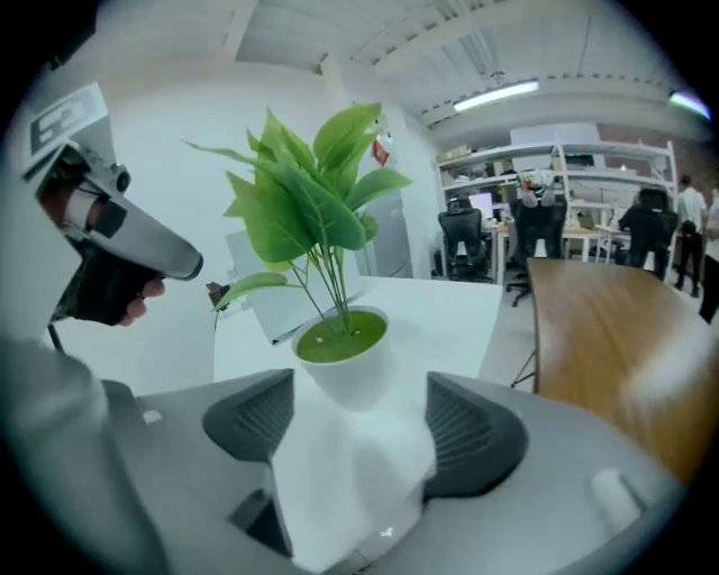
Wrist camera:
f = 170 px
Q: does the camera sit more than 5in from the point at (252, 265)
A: Yes.
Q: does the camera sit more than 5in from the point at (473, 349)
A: Yes.
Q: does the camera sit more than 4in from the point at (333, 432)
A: Yes.
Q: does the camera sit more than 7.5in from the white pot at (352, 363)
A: No.
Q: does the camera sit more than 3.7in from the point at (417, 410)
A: Yes.
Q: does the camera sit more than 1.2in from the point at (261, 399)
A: Yes.
